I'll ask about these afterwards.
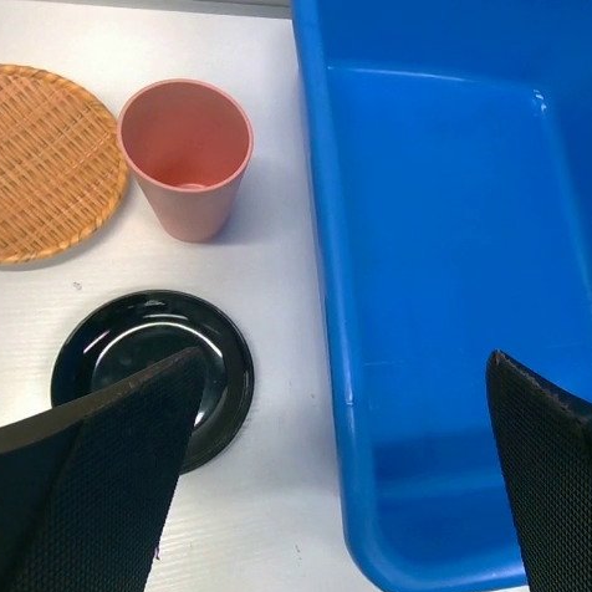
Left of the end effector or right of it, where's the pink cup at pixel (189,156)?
left

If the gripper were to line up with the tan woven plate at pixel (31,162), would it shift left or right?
left

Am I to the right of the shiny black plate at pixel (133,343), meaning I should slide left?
yes

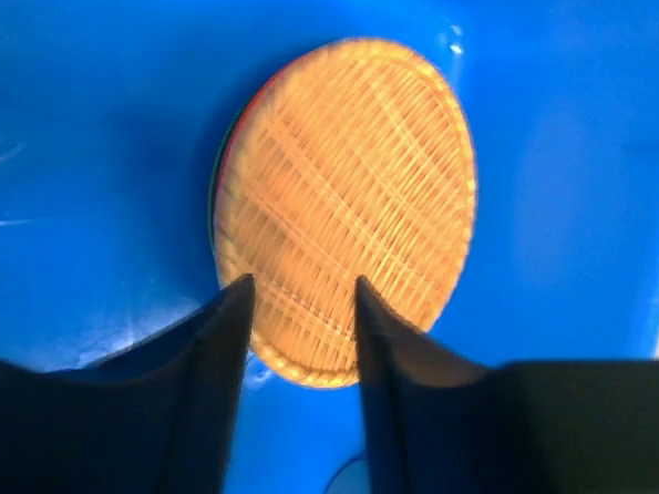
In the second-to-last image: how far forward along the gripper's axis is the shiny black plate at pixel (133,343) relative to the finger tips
0.141 m

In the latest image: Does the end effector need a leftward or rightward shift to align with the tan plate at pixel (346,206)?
right

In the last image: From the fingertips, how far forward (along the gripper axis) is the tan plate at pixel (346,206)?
0.067 m

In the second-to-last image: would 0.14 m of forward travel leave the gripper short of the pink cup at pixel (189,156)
yes

